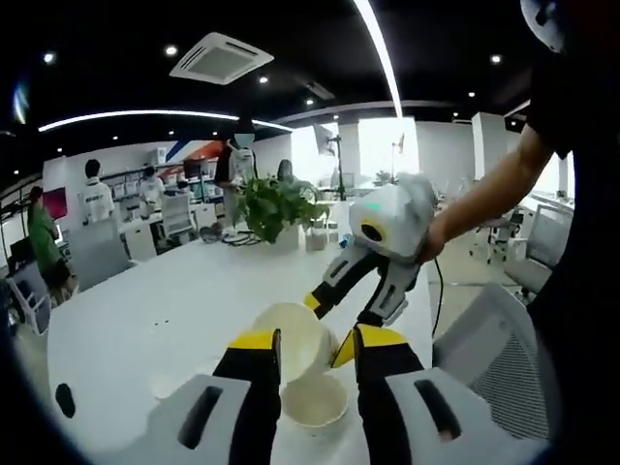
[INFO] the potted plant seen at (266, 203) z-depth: 74 centimeters.
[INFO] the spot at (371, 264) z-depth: 23 centimeters.
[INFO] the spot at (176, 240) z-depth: 250 centimeters.
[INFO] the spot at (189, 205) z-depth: 261 centimeters.
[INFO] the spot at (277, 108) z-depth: 459 centimeters.
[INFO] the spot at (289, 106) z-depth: 450 centimeters.
